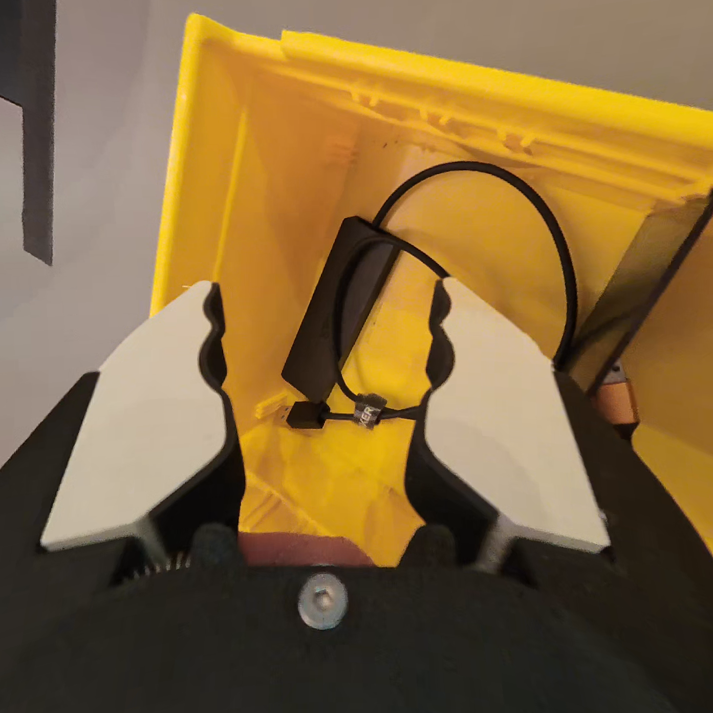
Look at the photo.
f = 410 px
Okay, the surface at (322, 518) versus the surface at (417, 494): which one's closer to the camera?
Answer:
the surface at (417, 494)
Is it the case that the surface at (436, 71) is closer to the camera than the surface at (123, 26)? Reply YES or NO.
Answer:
YES
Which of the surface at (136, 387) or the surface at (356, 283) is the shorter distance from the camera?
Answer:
the surface at (136, 387)
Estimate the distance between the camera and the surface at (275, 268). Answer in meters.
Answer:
0.200 metres
